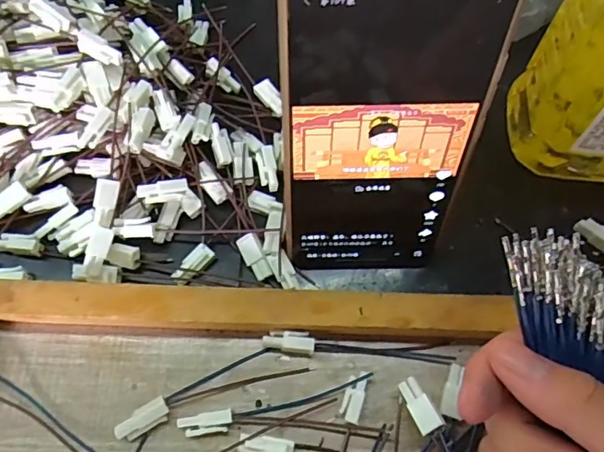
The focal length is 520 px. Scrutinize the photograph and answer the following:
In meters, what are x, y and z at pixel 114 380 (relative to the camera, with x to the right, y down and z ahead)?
(-0.093, 0.077, 0.257)

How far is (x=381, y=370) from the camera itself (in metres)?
0.26

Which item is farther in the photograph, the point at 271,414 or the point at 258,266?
the point at 258,266

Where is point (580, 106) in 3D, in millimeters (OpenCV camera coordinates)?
(138, -60, 257)

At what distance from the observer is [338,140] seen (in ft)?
0.69

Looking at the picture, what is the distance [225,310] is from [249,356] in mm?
28

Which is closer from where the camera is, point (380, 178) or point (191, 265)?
point (380, 178)

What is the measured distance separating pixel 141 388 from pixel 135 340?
25 millimetres

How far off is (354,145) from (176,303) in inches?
4.57

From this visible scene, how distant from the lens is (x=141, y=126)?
28.2cm

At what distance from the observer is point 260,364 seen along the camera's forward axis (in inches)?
10.23

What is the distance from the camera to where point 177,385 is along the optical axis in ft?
0.84

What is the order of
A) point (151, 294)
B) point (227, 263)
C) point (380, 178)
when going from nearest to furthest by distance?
1. point (380, 178)
2. point (151, 294)
3. point (227, 263)

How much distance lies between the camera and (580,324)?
172 millimetres

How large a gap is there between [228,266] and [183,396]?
7.2 centimetres

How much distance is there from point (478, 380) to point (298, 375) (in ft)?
0.34

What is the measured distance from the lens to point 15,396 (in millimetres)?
253

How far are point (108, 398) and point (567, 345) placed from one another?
0.20 m

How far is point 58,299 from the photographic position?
0.25 m

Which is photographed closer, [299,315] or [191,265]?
[299,315]

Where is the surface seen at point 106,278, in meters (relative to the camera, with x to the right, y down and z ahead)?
(-0.103, 0.027, 0.272)

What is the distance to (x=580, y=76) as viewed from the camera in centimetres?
24.8

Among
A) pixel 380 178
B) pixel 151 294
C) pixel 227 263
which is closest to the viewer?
pixel 380 178
